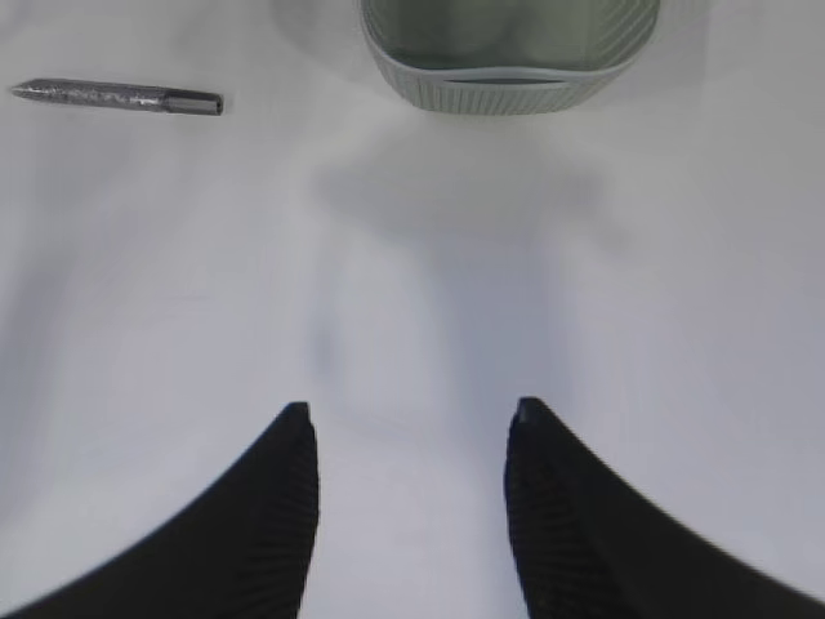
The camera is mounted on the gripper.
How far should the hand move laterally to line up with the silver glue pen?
17.5 cm left.
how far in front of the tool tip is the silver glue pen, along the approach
31.3 cm.
